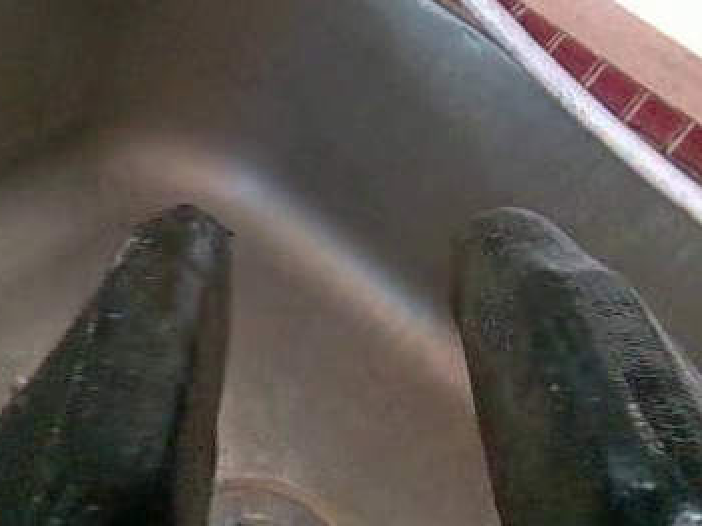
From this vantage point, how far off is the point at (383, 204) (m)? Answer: 0.35m
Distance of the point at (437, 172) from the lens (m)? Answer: 0.33m
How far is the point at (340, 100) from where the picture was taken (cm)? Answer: 34cm
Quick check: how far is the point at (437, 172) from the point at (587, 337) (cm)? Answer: 27cm
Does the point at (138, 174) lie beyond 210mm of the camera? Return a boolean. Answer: true
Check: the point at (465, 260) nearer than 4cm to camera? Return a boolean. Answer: false
